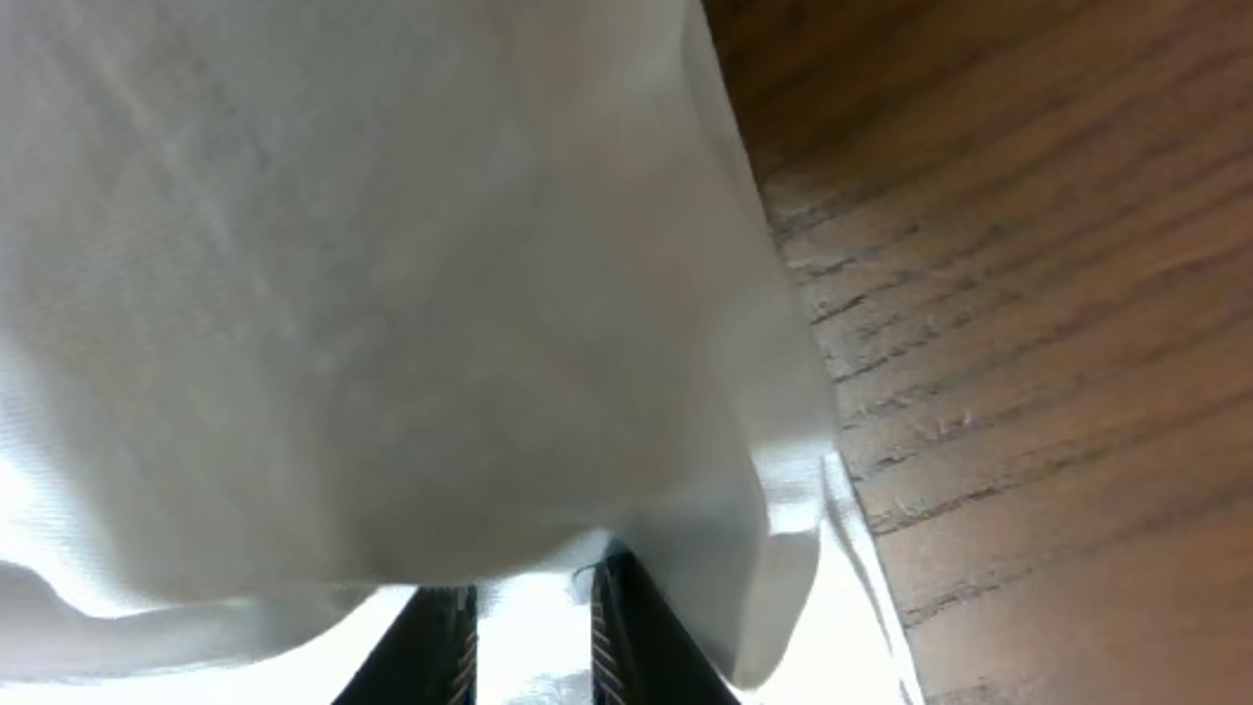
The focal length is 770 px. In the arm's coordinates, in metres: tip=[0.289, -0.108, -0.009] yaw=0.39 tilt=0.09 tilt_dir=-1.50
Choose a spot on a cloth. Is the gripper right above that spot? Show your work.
Cloth: pixel (288, 307)
Spot straight below the gripper: (531, 592)
Gap right in the image: about -0.024 m
Gap up in the image: about 0.041 m
Image right, in the arm's axes = (cos(yaw), sin(yaw)) = (cos(0.39), sin(0.39)) = (0.925, 0.380)
Image up, in the arm's axes = (-sin(yaw), cos(yaw)) = (-0.380, 0.925)
Move = gap right * image right + gap up * image up = -0.024 * (0.925, 0.380) + 0.041 * (-0.380, 0.925) = (-0.038, 0.029) m
Target = tip + move = (0.289, -0.108) + (-0.038, 0.029) = (0.251, -0.079) m
Length of the move = sqrt((-0.038)^2 + 0.029^2) = 0.048 m
Lined up (within 0.02 m)? 0.048 >= 0.02, so no
